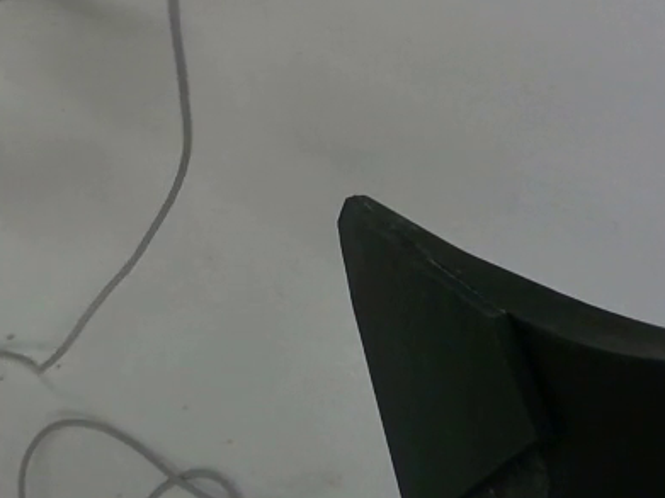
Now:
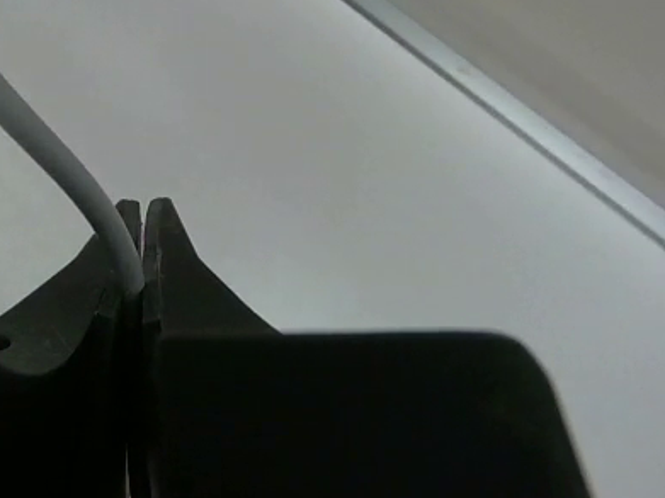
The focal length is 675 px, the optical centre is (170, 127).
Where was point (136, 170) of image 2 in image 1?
[265, 58]
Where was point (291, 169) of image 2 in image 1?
[420, 15]
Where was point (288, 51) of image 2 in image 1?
out of view
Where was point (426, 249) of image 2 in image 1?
[587, 50]
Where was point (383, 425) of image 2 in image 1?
on the gripper
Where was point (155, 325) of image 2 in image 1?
on the gripper
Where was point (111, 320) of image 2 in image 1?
on the gripper
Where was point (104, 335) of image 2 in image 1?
on the gripper
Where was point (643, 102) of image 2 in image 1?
out of view
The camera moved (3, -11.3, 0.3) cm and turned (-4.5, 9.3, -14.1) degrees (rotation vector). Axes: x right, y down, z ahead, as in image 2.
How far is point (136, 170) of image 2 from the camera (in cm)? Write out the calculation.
In image 1: (265, 58)
Lens distortion: small
Corrected for the turn = (265, 58) rotated by (4.5, -9.3, 14.1) degrees = (177, 17)
Disparity in y = 17 − 170 = -153 px
Pixels from centre = 17 − 127 = -110 px
Depth = (focal length × move down − pixels from centre × move ahead) / disparity = (675 × (-11.3) − (-110) × 0.3) / (-153) = (-7627.5 − (-33)) / (-153) = -7594.5 / (-153) = 49.6 cm
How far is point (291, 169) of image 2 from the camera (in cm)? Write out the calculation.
In image 1: (420, 15)
Lens distortion: small
Corrected for the turn = (420, 15) rotated by (4.5, -9.3, 14.1) degrees = (330, 16)
Disparity in y = 16 − 169 = -153 px
Pixels from centre = 16 − 127 = -111 px
Depth = (focal length × move down − pixels from centre × move ahead) / disparity = (675 × (-11.3) − (-111) × 0.3) / (-153) = (-7627.5 − (-33.3)) / (-153) = -7594.2 / (-153) = 49.6 cm
